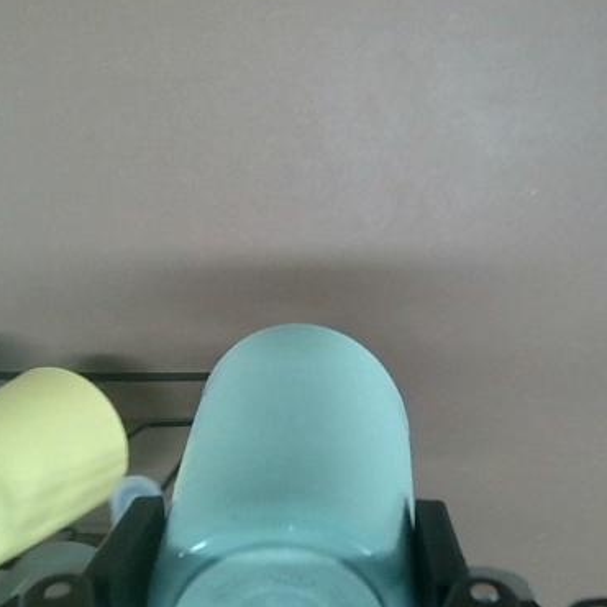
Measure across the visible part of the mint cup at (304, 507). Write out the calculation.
Actual size ~ 5.7 cm
Opposite edges: (169, 507), (414, 507)
Size in pixels = 414 - 169 = 245 px
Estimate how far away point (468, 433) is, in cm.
38.9
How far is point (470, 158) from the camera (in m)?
0.362
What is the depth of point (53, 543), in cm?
26.7
